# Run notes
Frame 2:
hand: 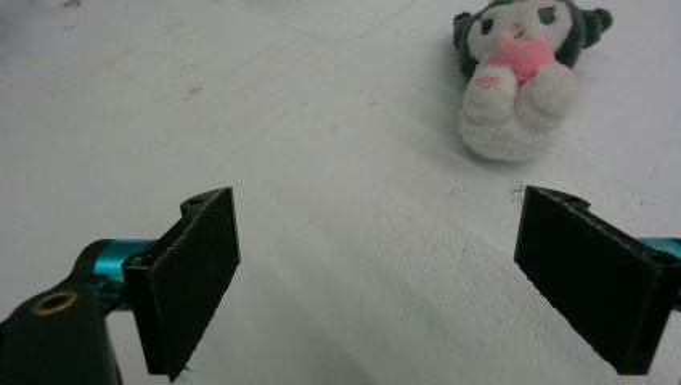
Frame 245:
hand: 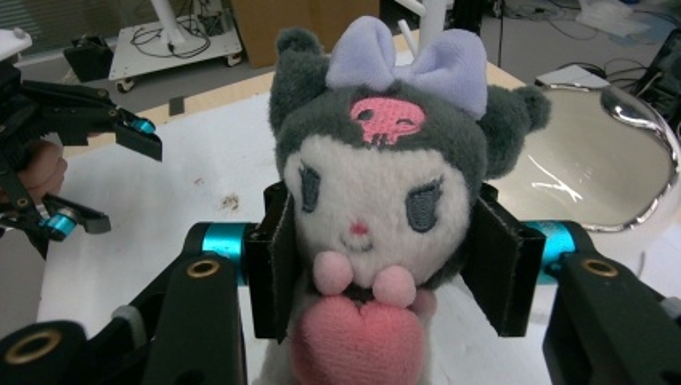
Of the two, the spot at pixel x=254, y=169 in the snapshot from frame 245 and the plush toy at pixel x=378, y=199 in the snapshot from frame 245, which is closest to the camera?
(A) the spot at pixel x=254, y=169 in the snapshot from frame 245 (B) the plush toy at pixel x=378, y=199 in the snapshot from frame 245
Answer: B
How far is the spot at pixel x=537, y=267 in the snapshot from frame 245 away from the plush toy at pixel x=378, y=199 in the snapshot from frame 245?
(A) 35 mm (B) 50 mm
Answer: A
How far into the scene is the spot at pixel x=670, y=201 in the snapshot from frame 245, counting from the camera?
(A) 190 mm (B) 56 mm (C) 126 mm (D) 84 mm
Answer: A
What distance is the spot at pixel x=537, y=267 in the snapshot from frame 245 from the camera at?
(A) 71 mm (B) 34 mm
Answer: A
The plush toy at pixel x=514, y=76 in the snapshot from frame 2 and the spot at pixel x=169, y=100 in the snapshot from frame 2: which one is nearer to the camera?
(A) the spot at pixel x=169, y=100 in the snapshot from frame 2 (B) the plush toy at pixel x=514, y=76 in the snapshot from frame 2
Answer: B
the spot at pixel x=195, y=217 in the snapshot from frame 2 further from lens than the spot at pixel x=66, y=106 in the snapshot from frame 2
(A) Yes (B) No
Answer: B
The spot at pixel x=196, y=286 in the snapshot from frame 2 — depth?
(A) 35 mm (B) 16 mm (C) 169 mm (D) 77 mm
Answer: D
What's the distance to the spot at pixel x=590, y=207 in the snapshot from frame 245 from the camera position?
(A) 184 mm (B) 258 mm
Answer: B
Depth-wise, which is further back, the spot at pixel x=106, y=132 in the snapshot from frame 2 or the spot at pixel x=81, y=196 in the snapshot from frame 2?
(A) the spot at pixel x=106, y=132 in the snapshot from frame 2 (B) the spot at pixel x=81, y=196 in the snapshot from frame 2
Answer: A
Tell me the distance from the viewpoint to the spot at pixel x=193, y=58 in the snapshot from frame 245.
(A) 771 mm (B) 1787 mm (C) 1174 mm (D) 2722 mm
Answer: B
